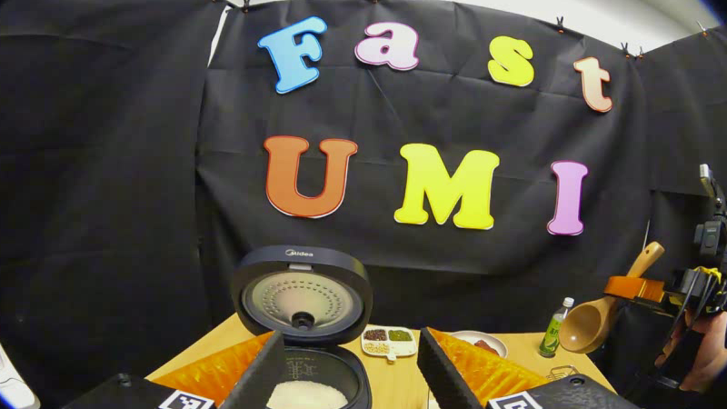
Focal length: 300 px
The camera is separated from the small green-labelled bottle near (554,330) by 23.6 inches.
Between point (243,145) and the small green-labelled bottle near (554,330), the distance is 48.2 inches.
Measured in 3D, the distance from point (303,94) to point (406,172) is 19.7 inches.
Between point (111,195) and point (388,13), the one more in the foreground is point (111,195).
The distance of point (171,339) from point (111,195) is about 26.9 inches.
